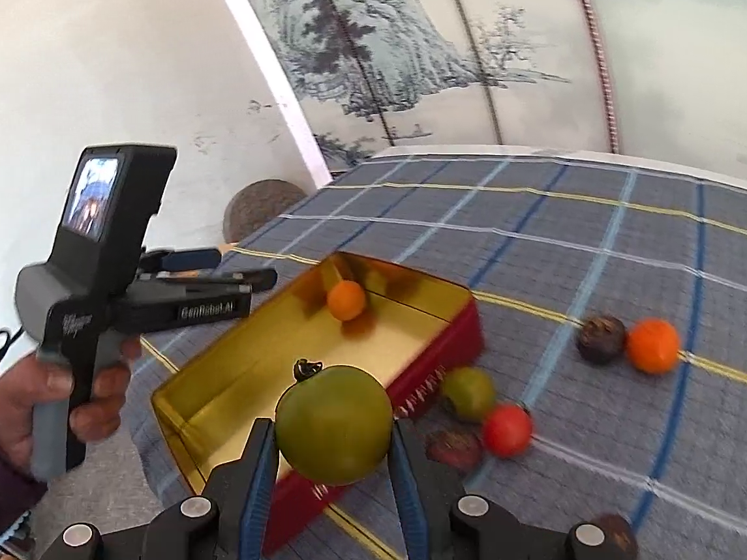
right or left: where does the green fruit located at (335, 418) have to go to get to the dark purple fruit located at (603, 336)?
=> right
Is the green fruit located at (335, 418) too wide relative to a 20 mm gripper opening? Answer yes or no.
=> yes
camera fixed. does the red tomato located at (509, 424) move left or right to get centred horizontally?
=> left
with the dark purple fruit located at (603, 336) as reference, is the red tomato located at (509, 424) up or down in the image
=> down
